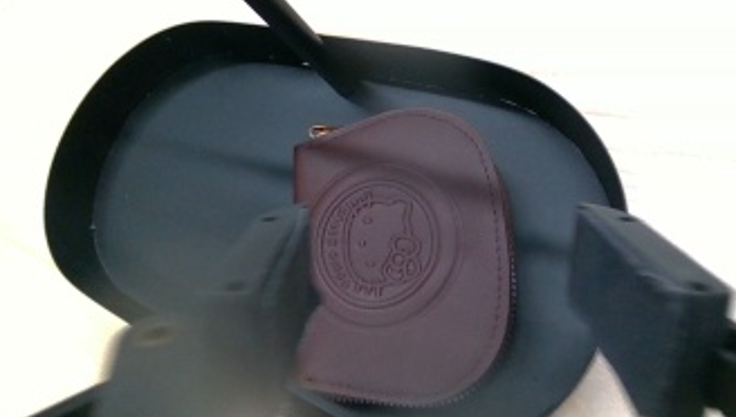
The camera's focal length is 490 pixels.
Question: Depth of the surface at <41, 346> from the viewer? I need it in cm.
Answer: 27.5 centimetres.

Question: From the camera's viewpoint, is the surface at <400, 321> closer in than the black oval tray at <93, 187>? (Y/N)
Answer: Y.

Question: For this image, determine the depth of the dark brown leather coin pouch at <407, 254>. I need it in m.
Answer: 0.177 metres.

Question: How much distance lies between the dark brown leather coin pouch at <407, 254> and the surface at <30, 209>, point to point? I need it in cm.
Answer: 27.0 centimetres.

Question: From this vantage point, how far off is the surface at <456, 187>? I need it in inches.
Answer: 6.9 inches.

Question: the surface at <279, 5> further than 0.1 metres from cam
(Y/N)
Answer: Y.

